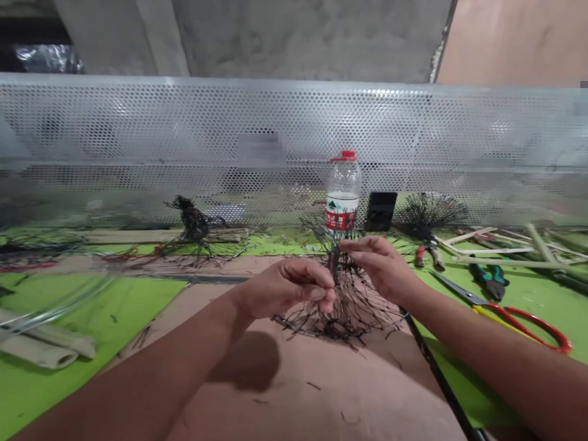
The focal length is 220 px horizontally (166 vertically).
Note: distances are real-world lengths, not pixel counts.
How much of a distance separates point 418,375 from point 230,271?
0.420 meters

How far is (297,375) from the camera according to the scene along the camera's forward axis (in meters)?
0.268

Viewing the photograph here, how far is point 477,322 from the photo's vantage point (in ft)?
0.746

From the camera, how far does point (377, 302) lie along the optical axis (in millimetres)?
379

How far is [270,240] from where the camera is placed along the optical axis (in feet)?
2.226

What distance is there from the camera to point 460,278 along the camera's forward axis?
0.433m

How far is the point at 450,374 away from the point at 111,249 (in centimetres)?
82.5

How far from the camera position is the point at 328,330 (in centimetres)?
32.7

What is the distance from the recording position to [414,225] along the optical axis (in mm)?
629

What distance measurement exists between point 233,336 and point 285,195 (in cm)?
90.0

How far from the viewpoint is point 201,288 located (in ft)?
1.544

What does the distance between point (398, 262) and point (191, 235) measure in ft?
1.674

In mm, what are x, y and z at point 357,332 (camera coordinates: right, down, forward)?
(97, 225, 318)

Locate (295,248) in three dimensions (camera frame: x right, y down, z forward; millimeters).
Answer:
(7, 103, 617)

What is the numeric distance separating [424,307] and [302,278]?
6.54 inches

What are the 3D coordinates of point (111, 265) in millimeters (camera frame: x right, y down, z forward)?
(-439, 147, 591)

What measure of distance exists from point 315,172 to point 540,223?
945mm

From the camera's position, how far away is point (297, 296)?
0.809 ft
